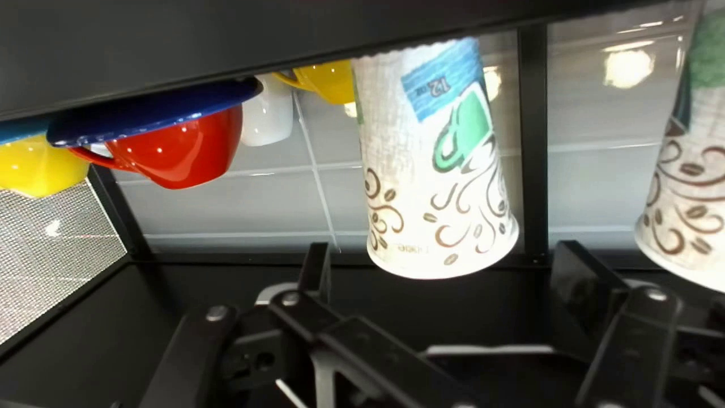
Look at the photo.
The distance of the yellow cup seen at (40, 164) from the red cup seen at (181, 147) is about 159 mm.
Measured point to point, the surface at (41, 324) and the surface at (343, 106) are 498 mm apart.
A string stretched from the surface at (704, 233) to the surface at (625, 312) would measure 98 mm.
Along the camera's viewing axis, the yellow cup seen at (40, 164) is 324 mm out.
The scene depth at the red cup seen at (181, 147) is 251 mm.
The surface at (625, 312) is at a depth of 100 mm.
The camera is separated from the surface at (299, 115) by 528 mm.
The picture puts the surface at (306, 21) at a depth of 130 mm.
